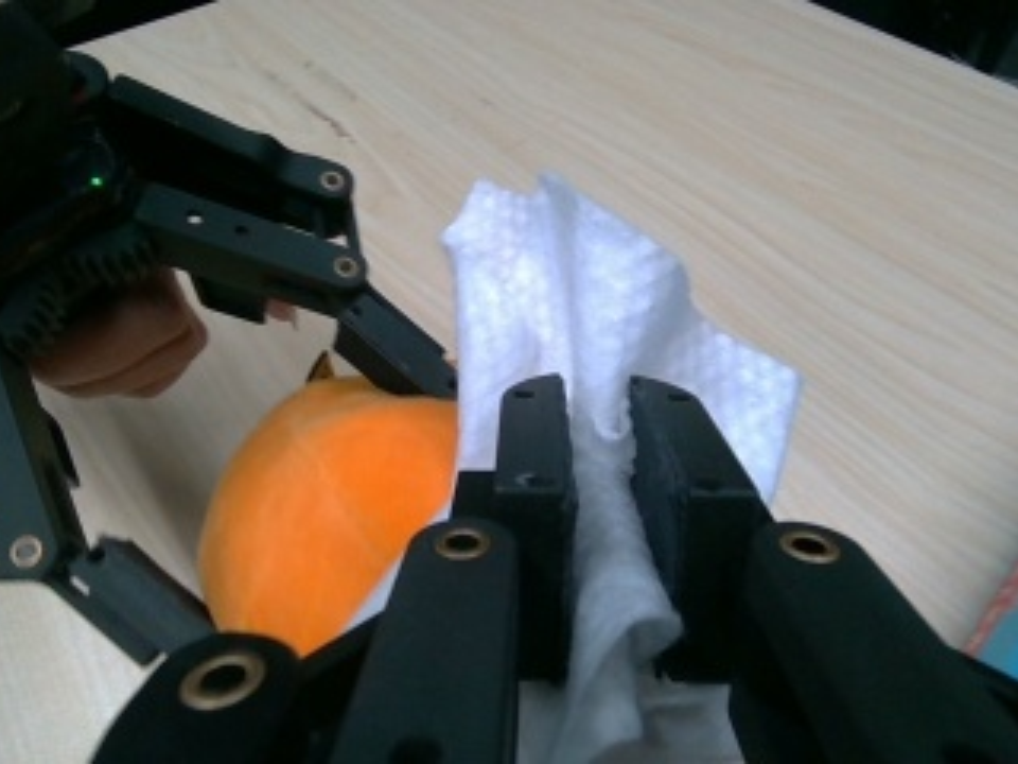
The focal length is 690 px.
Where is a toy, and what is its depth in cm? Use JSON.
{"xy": [329, 495], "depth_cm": 11.1}
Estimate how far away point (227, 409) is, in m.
0.269
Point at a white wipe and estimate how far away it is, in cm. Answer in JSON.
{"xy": [599, 304], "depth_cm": 11.9}
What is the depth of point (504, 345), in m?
0.127
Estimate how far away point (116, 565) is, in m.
0.127
